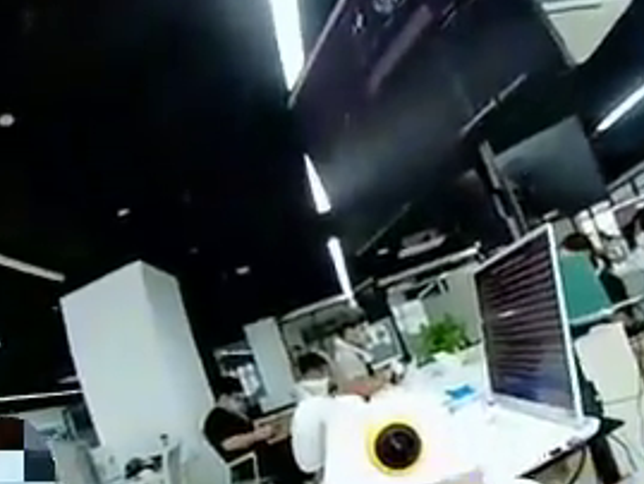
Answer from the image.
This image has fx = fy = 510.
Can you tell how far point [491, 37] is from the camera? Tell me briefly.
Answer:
It's 0.535 m away.
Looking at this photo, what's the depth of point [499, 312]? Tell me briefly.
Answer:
The camera is 0.761 m from point [499, 312].
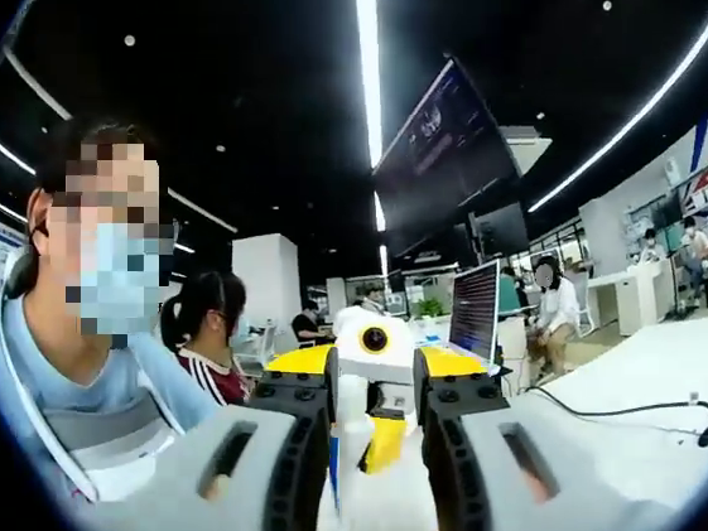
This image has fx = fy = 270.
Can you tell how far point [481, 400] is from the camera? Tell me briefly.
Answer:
It's 0.066 m away.
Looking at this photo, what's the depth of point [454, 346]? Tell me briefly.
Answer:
The camera is 0.768 m from point [454, 346].
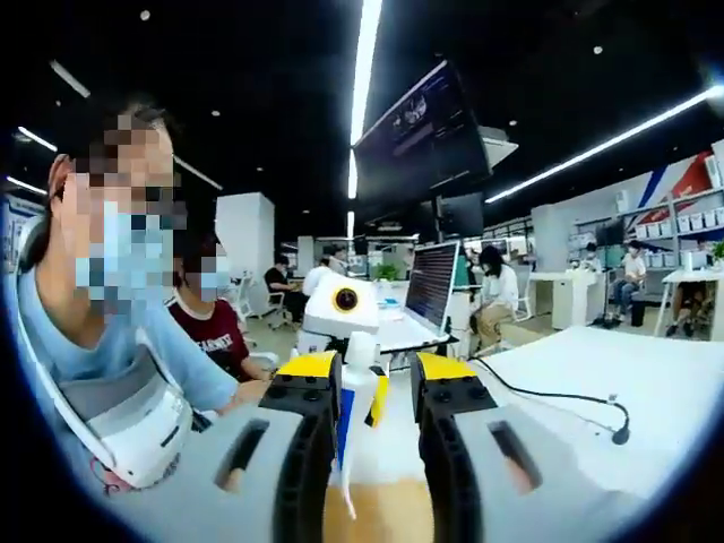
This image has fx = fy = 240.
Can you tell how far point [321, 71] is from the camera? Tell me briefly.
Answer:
It's 1.951 m away.
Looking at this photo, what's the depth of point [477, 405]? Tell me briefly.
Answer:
The camera is 0.060 m from point [477, 405].
